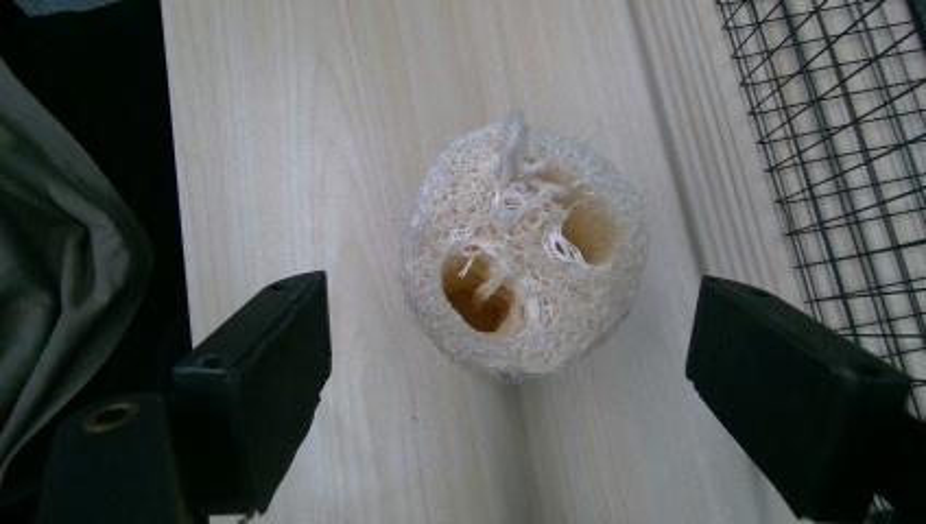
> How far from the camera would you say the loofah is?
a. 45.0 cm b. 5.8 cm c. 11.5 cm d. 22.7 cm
c
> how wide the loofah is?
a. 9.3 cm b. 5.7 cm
b
